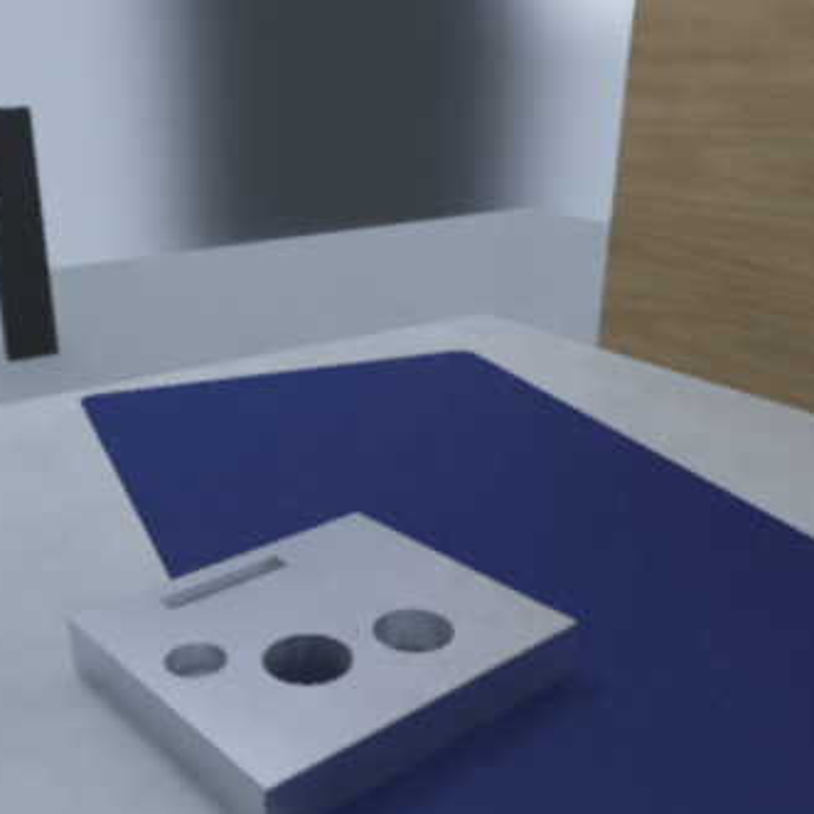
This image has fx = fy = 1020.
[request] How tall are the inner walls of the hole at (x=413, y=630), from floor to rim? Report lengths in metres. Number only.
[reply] 0.015
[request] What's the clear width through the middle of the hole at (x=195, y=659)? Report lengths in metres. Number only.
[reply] 0.020
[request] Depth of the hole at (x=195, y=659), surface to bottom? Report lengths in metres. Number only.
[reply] 0.008
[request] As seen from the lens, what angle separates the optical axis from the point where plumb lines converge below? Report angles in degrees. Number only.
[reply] 71
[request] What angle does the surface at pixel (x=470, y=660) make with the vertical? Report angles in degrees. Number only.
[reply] 89
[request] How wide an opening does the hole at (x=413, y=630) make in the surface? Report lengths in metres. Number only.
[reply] 0.027
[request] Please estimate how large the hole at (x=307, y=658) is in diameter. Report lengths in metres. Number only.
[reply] 0.029
